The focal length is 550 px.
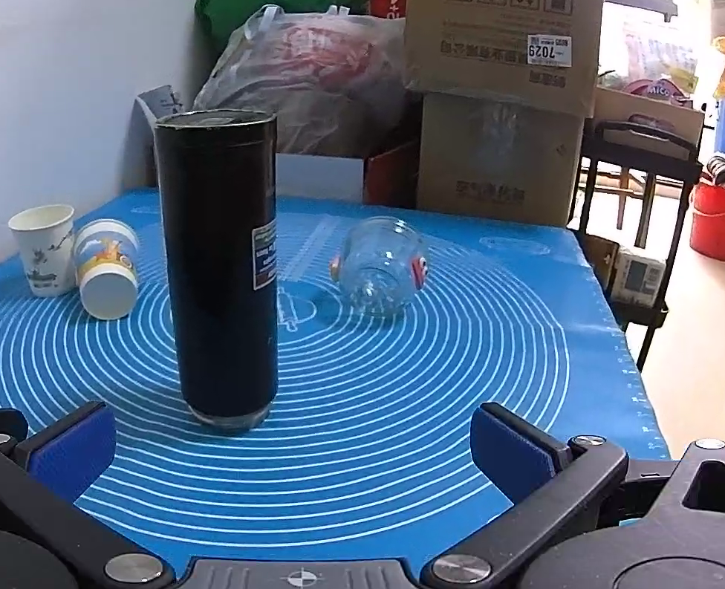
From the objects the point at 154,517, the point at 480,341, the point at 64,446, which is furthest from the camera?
the point at 480,341

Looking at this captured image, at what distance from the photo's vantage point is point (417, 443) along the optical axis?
1.139ft

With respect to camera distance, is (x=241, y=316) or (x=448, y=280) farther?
(x=448, y=280)

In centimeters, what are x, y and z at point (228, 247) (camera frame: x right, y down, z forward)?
(-7.1, -2.5, 28.8)

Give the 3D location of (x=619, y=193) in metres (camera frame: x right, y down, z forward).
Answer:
(1.100, -0.417, 2.156)

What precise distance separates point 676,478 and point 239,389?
0.282 meters

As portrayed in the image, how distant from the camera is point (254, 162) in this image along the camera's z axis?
0.277 metres

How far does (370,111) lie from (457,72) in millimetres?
212

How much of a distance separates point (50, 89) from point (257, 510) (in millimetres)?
611

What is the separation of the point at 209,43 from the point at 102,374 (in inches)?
33.53

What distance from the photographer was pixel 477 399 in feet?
1.284

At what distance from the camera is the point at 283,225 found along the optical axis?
700 mm

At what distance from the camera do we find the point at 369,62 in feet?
2.705

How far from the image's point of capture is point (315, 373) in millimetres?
412

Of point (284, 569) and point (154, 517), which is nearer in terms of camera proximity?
point (284, 569)

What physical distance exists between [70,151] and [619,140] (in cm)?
80.9

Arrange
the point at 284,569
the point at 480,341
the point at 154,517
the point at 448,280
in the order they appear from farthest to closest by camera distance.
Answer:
1. the point at 448,280
2. the point at 480,341
3. the point at 154,517
4. the point at 284,569

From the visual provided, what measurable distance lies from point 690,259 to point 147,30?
84.31 inches

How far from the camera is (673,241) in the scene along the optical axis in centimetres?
79.8

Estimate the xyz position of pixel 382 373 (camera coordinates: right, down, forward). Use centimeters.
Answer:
(1.5, 6.0, 41.8)

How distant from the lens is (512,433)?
0.113 metres

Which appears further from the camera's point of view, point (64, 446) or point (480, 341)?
point (480, 341)

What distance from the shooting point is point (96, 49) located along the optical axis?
68.1cm
